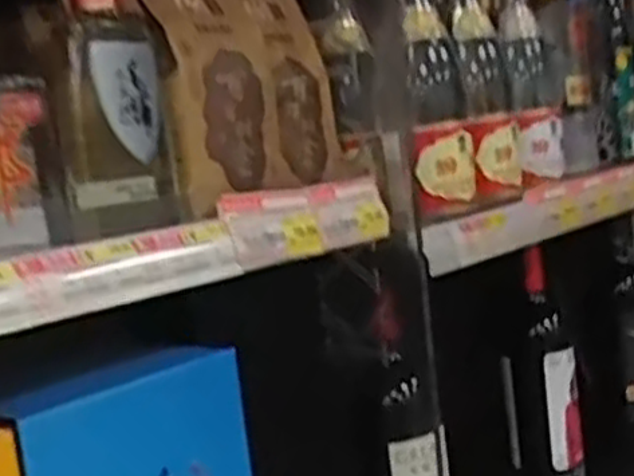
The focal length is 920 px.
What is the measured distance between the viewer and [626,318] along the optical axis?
102.5cm

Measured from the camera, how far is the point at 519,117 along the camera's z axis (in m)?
0.75

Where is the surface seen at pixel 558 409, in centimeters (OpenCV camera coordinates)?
(23.3, 16.5, 87.4)

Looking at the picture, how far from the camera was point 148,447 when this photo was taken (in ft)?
1.54

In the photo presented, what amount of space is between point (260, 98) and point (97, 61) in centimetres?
10.6

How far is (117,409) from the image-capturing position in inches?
18.16

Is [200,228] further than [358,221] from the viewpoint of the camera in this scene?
No

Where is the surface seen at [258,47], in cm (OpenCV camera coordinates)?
(-3.4, -10.9, 52.8)

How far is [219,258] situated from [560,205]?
0.39 metres

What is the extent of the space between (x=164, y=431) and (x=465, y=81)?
41.9 cm

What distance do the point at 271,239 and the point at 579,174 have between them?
43.5 centimetres

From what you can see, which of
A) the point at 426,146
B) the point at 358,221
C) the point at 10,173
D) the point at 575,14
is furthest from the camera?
the point at 575,14

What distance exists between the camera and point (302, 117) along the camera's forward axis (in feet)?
1.86

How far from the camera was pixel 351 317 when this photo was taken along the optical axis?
2.106 ft

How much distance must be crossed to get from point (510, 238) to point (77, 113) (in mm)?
377

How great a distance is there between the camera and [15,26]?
1.892 ft

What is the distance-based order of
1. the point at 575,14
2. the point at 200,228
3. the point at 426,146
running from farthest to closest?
1. the point at 575,14
2. the point at 426,146
3. the point at 200,228

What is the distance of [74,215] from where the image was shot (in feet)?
1.51

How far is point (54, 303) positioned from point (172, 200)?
0.339 ft

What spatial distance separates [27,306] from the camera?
15.86 inches

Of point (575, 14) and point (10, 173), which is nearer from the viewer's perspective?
point (10, 173)

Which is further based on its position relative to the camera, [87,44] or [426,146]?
[426,146]

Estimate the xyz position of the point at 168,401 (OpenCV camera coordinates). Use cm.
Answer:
(-7.8, 8.5, 47.9)
